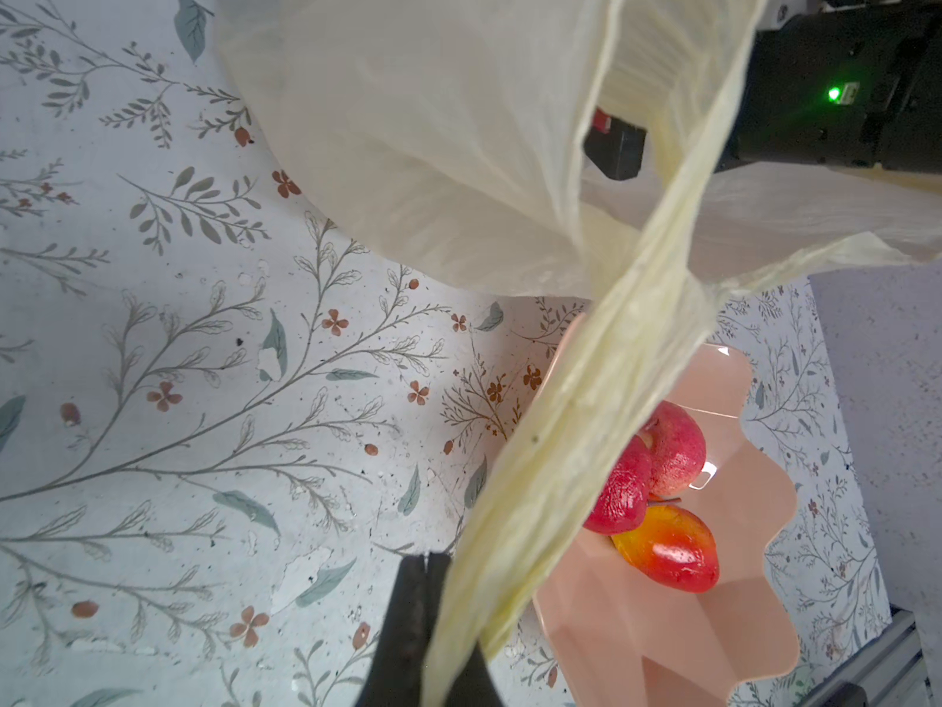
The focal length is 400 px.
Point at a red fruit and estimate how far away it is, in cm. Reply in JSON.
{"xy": [673, 438], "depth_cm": 24.9}
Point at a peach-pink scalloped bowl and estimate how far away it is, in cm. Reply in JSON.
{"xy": [649, 644], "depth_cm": 24.8}
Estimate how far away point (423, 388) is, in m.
0.24
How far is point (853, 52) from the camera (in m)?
0.15
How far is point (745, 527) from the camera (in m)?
0.29
